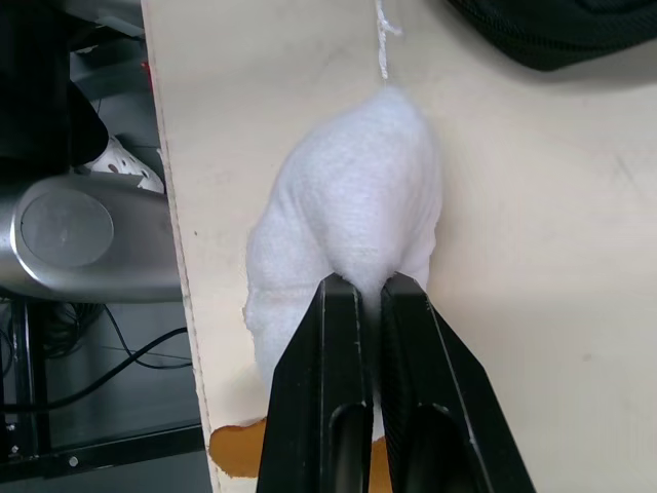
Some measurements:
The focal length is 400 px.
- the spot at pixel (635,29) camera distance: 0.133m
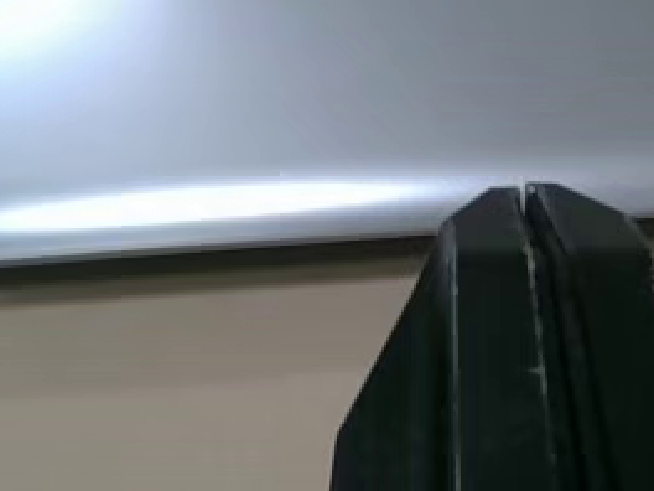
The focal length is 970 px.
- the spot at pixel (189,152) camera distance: 0.194m
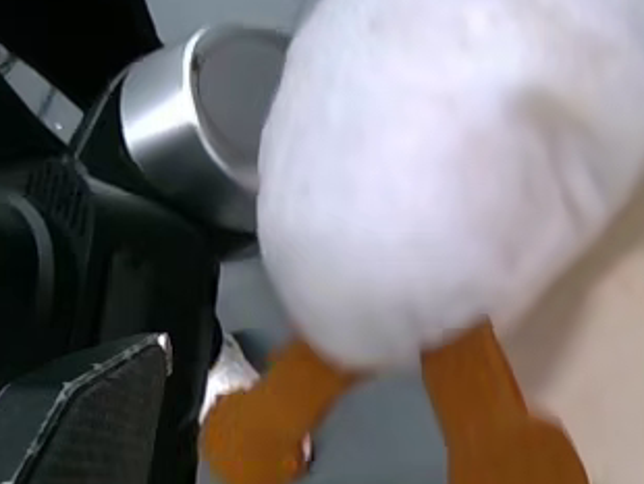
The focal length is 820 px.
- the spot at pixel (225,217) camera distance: 0.343m
